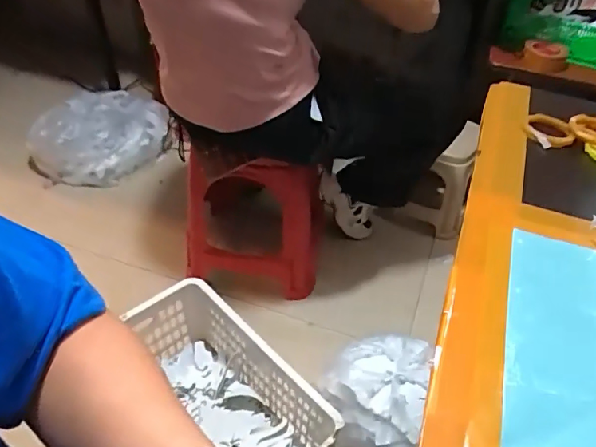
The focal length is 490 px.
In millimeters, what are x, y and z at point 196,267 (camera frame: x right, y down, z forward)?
(-255, 111, 1280)

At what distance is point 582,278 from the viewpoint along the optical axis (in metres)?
0.39

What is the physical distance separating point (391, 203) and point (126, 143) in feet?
2.79

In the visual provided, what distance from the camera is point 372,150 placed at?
1.25 meters

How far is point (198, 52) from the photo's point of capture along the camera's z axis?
32.67 inches

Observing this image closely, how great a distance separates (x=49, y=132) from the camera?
60.87 inches

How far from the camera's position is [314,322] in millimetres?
1239

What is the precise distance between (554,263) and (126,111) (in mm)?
1519

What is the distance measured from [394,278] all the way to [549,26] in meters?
0.81

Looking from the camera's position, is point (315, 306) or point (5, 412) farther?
point (315, 306)

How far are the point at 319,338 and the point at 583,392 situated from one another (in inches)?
35.71

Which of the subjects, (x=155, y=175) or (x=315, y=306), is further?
(x=155, y=175)

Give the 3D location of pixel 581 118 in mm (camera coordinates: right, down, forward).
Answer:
(351, -130, 570)

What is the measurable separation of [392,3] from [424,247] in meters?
0.82

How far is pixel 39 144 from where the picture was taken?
1.56 meters

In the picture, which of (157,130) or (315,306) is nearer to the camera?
(315,306)

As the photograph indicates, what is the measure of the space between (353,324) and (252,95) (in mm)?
661

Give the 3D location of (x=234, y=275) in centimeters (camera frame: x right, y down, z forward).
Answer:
(-17.0, 14.4, 136.5)

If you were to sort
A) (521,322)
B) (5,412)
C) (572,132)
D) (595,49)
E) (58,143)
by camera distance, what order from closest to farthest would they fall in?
(5,412) → (521,322) → (572,132) → (595,49) → (58,143)

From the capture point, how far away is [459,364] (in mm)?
338

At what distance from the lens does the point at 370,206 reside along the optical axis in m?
1.38

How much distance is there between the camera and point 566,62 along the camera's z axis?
127.2cm

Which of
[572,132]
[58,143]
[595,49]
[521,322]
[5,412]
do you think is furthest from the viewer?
[58,143]
